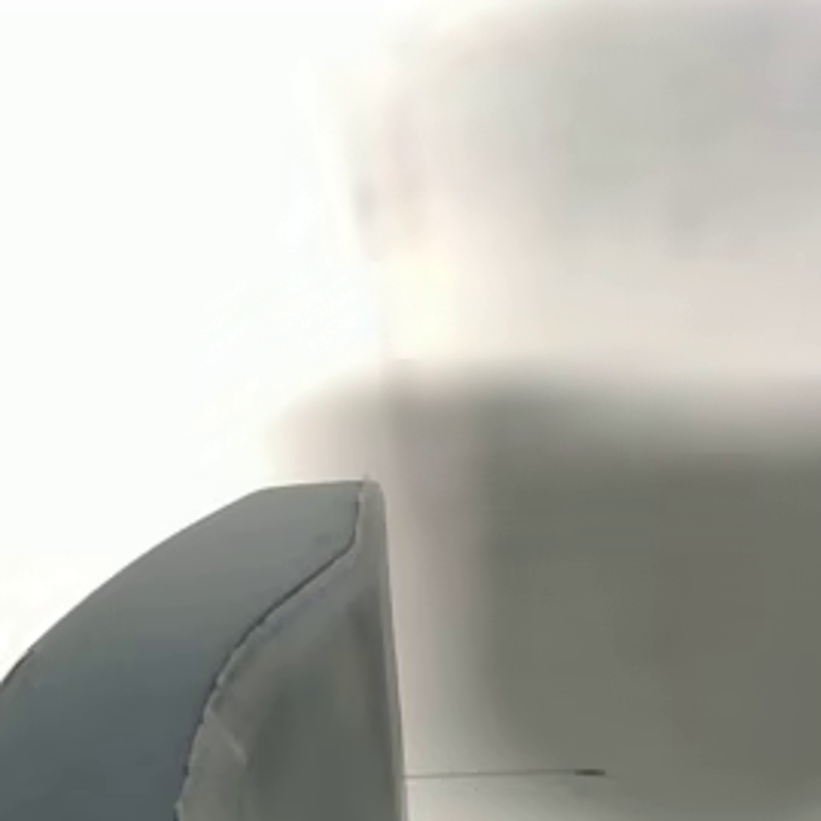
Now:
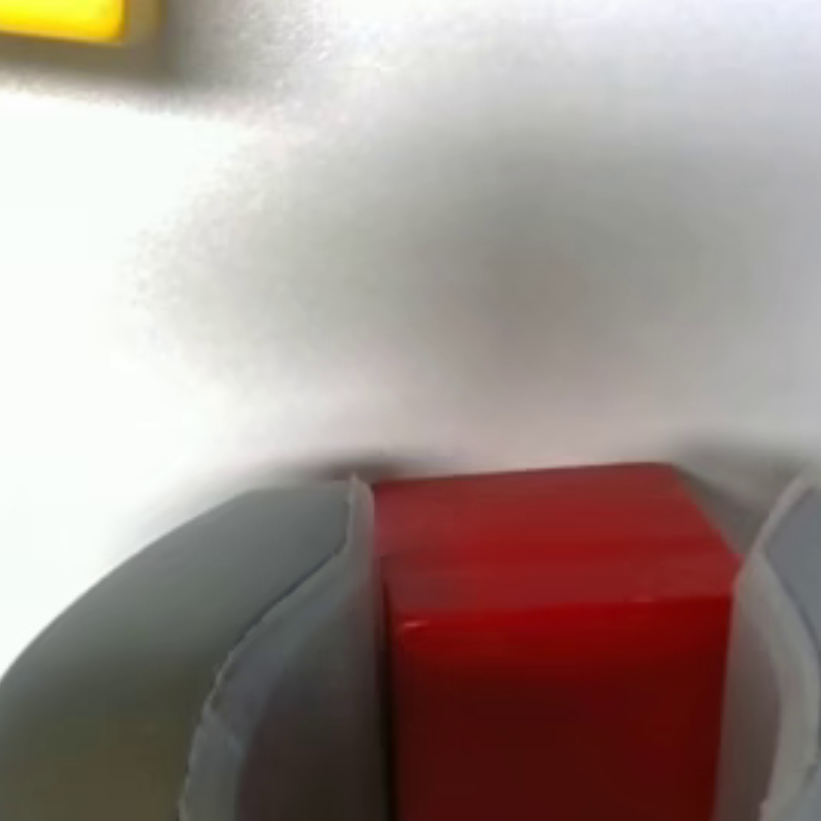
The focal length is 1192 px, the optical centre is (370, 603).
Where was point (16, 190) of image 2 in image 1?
out of view
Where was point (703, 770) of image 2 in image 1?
out of view
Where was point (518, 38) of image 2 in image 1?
out of view
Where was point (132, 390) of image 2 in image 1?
out of view
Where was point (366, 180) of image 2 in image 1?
out of view
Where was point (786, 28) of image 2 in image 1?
out of view
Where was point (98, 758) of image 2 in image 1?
on the gripper
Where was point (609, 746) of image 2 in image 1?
out of view
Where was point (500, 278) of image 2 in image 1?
out of view
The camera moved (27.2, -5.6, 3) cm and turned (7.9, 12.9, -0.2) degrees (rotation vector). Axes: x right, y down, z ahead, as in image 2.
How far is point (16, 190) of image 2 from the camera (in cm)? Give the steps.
In image 1: out of view, so can't triangulate
Estimated depth ≈ 13.8 cm
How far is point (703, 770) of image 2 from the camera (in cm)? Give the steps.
In image 1: out of view, so can't triangulate
Estimated depth ≈ 11.9 cm
